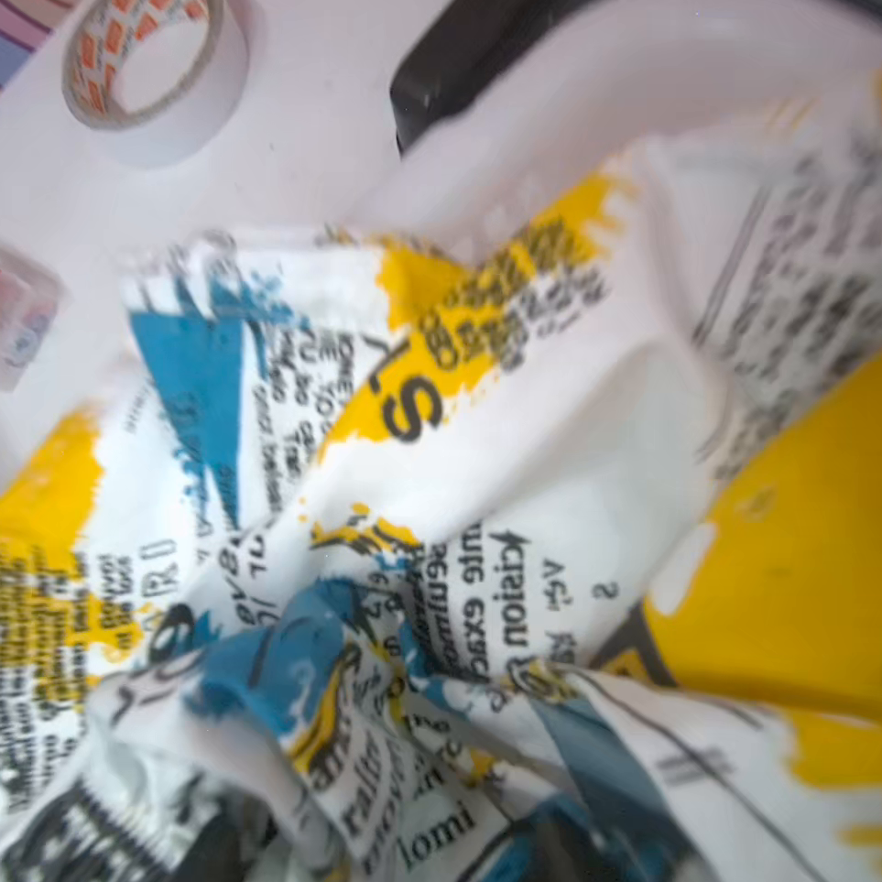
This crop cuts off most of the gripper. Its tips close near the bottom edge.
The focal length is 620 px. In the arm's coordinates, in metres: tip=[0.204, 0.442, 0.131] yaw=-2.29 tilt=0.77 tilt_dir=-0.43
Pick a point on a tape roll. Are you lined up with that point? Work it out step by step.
Tape roll: at (183, 91)
Going straight down, the gripper lands at: (395, 843)
Gap right in the picture: about -0.125 m
Gap up in the picture: about 0.266 m
Picture right, in the arm's axes = (cos(yaw), sin(yaw)) = (cos(-2.29), sin(-2.29)) = (-0.659, -0.752)
Picture up, in the arm's axes = (-sin(yaw), cos(yaw)) = (0.752, -0.659)
Move = gap right * picture right + gap up * picture up = -0.125 * (-0.659, -0.752) + 0.266 * (0.752, -0.659) = (0.282, -0.081) m
Goal = tip + move = (0.204, 0.442) + (0.282, -0.081) = (0.486, 0.361) m
Length of the move = sqrt(0.282^2 + (-0.081)^2) = 0.293 m
Lined up (within 0.02 m)? 0.293 >= 0.02, so no
